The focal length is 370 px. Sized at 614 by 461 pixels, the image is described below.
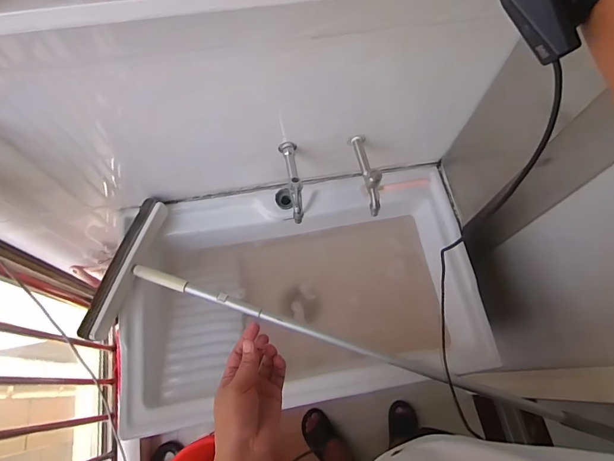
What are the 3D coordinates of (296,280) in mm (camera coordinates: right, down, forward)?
(-31, 138, 1022)

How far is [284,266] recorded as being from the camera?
102.0 cm

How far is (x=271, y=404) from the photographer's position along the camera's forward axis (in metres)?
0.46

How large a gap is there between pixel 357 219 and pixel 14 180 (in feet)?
2.97

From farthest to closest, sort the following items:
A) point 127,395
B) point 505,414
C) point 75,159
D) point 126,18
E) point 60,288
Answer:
point 505,414, point 75,159, point 60,288, point 127,395, point 126,18

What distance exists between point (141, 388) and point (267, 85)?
714 mm

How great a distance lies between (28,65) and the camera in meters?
0.97

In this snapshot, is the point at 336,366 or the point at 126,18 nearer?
the point at 126,18

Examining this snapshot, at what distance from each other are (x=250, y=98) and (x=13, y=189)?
2.233 ft

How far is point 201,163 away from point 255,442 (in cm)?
65.7

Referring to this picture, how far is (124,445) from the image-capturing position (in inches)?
49.89

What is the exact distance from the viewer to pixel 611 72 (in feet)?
0.89

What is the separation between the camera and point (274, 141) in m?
0.86

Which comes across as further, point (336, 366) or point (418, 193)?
point (418, 193)

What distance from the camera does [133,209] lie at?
0.91m

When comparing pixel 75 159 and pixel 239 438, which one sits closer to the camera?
pixel 239 438

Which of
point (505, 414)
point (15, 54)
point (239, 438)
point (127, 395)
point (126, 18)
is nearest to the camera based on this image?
point (126, 18)

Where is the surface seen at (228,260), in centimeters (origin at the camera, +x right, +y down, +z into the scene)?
(-21.4, 8.2, 100.3)

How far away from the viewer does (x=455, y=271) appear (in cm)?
89.0

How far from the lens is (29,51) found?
37.68 inches

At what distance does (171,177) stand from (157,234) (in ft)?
0.47

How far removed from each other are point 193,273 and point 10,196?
509 mm

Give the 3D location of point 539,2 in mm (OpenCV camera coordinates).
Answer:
(168, -165, 266)
